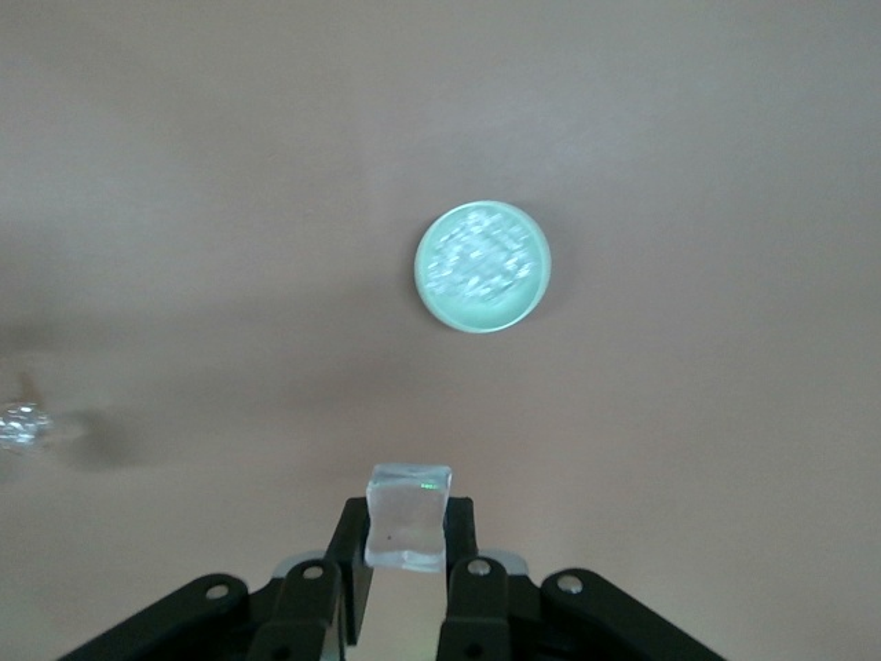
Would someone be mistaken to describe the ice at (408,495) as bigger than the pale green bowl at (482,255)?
yes

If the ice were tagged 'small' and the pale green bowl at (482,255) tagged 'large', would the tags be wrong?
no

